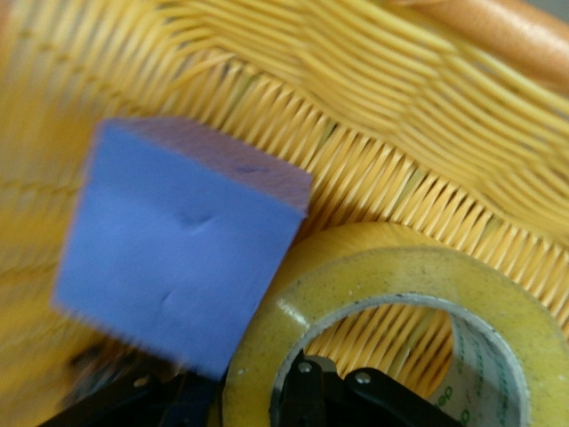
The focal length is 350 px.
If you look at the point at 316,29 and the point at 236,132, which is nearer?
the point at 316,29

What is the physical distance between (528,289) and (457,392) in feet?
0.186

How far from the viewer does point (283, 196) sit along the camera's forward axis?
0.335ft

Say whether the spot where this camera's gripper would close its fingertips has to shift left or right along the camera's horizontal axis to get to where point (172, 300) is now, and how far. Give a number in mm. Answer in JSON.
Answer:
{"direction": "left", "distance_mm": 24}

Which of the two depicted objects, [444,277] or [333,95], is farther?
[333,95]

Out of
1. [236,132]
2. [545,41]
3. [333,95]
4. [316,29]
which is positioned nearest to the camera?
[545,41]

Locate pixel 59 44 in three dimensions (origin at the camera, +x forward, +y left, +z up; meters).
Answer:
(0.104, 0.070, 0.052)

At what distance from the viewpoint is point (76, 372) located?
162 mm

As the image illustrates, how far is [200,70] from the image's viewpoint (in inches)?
5.59

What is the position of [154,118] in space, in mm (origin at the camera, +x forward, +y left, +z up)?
(119, 46, 33)

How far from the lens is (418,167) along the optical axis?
0.483 feet

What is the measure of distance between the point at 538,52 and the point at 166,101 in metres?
0.127

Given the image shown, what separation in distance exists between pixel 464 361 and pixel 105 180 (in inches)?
6.30

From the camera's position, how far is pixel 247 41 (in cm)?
12.2

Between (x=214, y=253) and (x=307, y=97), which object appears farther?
(x=307, y=97)

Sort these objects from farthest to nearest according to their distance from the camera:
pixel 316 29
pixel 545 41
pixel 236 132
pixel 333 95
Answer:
pixel 236 132 → pixel 333 95 → pixel 316 29 → pixel 545 41

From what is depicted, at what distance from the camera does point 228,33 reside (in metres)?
0.123

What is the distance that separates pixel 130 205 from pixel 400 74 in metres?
0.088

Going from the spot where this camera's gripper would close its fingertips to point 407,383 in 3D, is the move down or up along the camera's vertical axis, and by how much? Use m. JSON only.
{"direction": "down", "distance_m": 0.024}

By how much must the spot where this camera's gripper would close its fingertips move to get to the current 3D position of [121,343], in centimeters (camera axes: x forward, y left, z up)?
(0.4, 7.0, -0.3)

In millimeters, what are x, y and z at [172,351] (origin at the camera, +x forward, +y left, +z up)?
(109, 36, -44)

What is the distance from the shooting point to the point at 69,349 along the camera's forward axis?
0.552ft

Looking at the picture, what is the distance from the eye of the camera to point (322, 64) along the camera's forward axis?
0.377 feet

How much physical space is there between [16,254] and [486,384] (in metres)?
0.187

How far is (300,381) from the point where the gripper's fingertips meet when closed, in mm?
56

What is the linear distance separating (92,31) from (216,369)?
11.6 cm

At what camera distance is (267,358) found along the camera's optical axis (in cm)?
11.2
